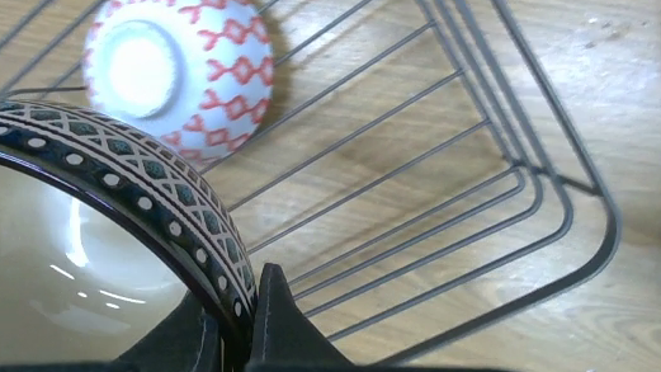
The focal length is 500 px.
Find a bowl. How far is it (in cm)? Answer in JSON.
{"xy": [176, 57], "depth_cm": 25.6}
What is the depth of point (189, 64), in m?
0.26
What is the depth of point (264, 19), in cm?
31.3
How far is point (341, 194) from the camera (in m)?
0.32
